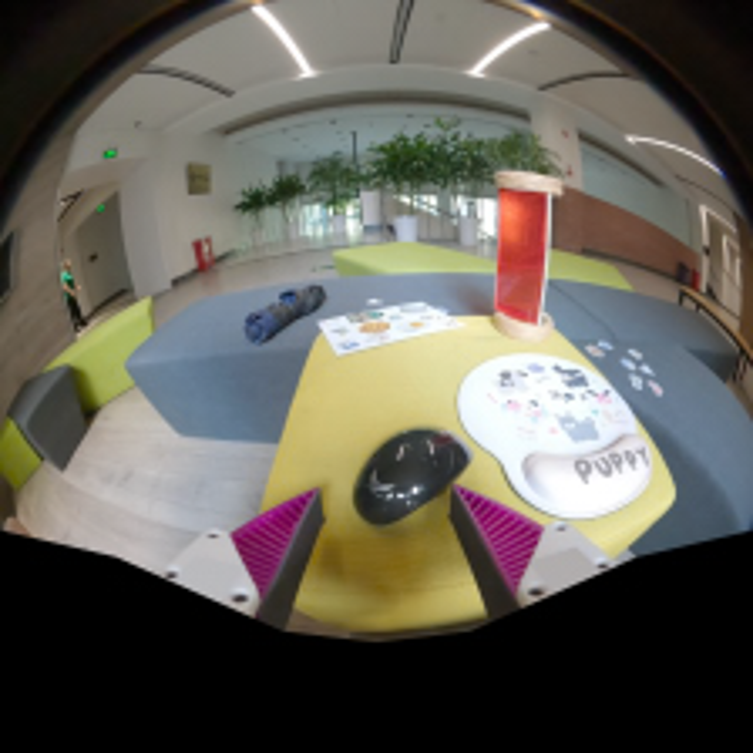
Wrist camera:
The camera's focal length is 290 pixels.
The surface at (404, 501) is 0.8 inches above the table.
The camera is 7.9 inches above the table.
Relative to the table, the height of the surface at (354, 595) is 0.0 inches.
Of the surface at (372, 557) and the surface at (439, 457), the surface at (372, 557) is lower.
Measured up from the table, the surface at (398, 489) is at 1.0 inches.
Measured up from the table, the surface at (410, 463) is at 1.1 inches.
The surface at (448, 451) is 0.9 inches above the table.
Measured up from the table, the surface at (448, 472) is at 0.7 inches.
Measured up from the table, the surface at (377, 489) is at 1.0 inches.
